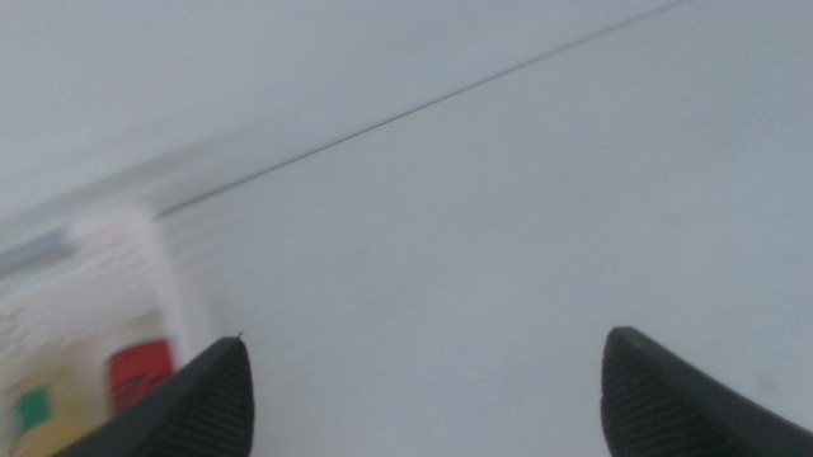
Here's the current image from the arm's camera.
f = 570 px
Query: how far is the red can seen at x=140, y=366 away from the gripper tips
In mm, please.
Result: 376
